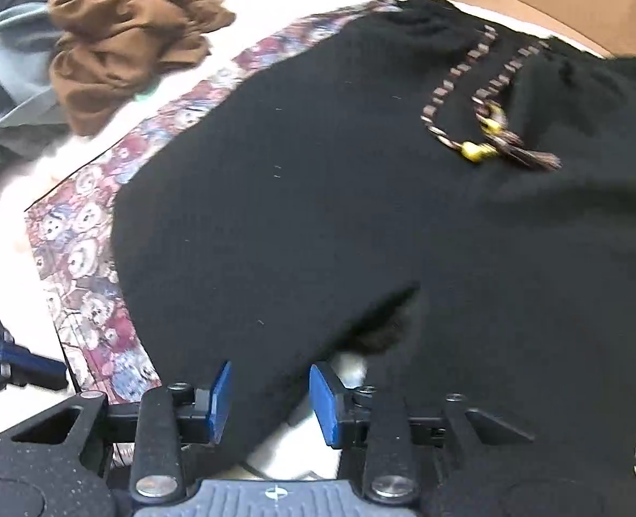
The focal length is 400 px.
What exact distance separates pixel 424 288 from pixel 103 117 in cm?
40.9

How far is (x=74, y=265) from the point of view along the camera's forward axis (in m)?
0.305

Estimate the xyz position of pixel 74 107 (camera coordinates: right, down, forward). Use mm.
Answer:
(-277, -180, 381)

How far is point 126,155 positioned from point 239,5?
280 mm

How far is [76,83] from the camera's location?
378 mm

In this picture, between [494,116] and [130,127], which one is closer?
[494,116]

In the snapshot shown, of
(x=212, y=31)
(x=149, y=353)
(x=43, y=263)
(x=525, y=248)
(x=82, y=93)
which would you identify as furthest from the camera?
(x=212, y=31)

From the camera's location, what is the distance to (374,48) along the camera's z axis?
13.69 inches

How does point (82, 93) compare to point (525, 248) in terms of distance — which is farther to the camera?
point (82, 93)

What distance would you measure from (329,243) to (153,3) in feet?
1.260

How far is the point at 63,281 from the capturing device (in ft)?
0.982

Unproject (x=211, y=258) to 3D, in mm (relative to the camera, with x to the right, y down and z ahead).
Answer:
(-74, 0, 272)

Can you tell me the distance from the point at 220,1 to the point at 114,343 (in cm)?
49.9

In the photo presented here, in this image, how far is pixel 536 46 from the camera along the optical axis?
0.288m

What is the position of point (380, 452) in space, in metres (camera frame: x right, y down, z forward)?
(0.012, 0.035, 0.067)

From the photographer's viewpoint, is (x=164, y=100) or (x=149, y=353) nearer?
(x=149, y=353)

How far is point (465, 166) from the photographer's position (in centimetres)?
25.2

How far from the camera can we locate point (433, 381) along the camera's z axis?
18.2 centimetres

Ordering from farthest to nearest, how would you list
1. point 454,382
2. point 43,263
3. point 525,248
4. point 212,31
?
point 212,31 > point 43,263 > point 525,248 > point 454,382

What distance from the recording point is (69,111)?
0.379 metres

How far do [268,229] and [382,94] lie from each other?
15.7 cm

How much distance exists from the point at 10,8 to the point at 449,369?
0.697m

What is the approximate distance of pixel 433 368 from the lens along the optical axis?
0.186 m
